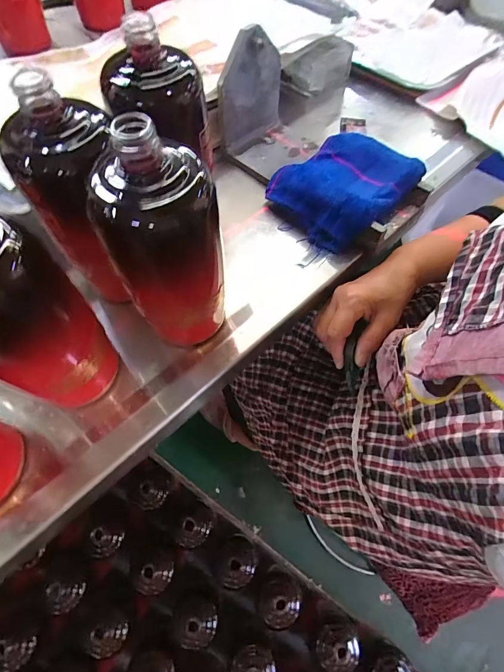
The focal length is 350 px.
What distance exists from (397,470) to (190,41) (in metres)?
0.891

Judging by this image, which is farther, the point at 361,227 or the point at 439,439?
the point at 361,227

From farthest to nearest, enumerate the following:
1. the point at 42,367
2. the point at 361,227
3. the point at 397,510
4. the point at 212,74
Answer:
the point at 212,74, the point at 361,227, the point at 397,510, the point at 42,367

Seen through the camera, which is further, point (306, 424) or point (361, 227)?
point (306, 424)

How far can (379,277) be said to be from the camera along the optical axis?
14.38 inches

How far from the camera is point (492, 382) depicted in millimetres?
196

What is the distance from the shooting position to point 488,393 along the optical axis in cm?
19.6

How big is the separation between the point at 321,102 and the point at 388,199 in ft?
0.918

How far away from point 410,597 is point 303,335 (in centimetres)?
39.5

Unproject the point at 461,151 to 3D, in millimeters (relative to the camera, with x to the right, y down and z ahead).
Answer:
(286, -252, 477)

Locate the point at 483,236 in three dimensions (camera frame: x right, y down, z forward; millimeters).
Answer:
(186, -80, 281)

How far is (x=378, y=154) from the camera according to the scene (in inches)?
16.18

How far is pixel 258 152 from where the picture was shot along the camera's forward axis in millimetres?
466

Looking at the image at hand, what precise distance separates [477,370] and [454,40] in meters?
0.834

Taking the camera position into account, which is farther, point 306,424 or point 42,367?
point 306,424

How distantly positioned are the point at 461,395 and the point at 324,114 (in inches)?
19.72

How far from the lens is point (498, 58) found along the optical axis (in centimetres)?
54.3

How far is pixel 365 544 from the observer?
15.77 inches

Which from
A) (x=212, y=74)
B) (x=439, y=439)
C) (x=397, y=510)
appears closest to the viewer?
(x=439, y=439)

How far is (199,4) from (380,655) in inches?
45.90

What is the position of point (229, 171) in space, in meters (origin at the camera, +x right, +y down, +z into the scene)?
(-0.030, -0.218, 0.463)

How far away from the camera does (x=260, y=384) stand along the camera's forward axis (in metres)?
0.538

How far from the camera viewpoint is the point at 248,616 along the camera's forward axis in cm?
70.6
